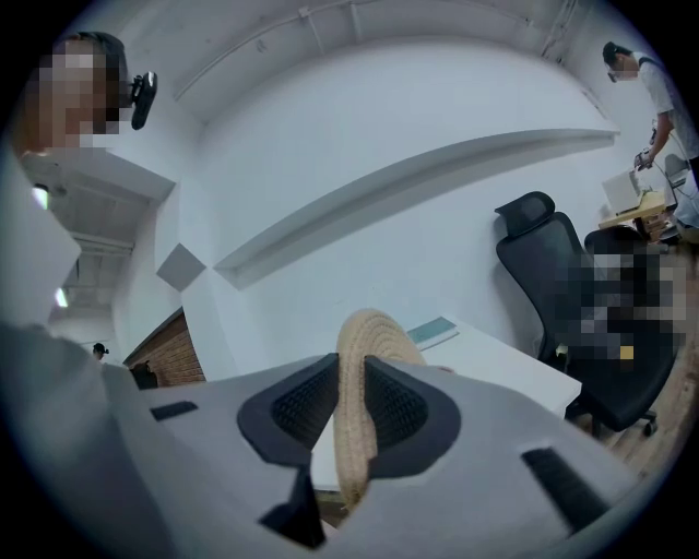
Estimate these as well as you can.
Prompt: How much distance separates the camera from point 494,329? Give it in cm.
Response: Depth: 64.6 cm.

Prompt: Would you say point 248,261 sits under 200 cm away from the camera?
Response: Yes

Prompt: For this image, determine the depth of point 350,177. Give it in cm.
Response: Depth: 65.9 cm.

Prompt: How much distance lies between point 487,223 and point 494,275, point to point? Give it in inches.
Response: About 10.6 in apart.

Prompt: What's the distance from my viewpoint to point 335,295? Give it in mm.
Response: The depth is 807 mm.

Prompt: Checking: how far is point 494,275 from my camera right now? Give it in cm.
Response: About 66.4 cm from the camera.

